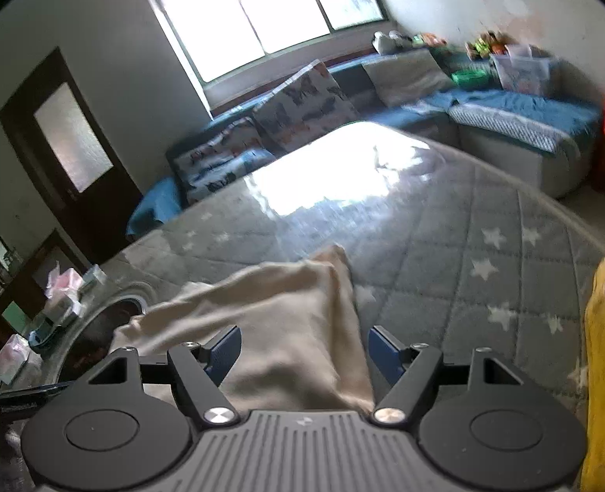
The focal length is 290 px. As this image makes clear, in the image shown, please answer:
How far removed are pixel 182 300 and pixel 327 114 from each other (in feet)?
5.96

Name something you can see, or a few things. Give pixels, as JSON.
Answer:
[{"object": "yellow cloth", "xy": [601, 361]}]

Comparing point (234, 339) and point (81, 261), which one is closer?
point (234, 339)

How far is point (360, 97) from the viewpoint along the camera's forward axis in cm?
191.5

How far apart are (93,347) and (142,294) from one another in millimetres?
122

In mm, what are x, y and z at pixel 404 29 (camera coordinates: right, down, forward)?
(1039, -2262, 2250)

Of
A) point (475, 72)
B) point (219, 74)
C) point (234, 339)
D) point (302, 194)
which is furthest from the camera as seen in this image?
point (219, 74)

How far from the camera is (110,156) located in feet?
6.25

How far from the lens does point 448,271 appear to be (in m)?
0.21

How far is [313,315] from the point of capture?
0.20 m

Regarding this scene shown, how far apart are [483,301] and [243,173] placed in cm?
163.8

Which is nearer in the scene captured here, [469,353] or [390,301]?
[469,353]

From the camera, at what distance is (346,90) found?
1886 millimetres

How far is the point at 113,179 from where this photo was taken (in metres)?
2.09

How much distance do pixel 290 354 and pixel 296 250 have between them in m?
0.15

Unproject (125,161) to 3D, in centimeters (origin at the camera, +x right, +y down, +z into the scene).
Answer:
(-138.0, -68.0, 189.8)

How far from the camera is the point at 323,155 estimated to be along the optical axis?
510 mm

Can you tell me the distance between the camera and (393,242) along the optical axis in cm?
26.0
